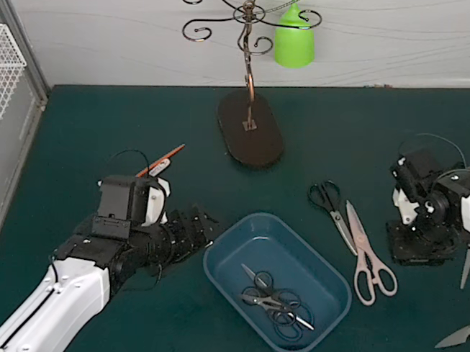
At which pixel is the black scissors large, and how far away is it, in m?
(324, 191), 1.048 m
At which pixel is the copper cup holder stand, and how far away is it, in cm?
(250, 125), 114.7 cm
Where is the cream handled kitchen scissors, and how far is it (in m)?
(458, 337), 0.867 m
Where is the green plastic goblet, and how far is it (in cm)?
(293, 37), 100.7 cm
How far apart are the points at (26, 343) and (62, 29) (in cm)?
80.8
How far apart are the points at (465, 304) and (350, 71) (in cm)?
56.4
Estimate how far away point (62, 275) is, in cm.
56.7
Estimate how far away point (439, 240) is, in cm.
74.9
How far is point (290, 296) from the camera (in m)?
0.899
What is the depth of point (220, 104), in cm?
118.7
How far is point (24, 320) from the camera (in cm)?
49.9
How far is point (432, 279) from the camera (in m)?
0.936
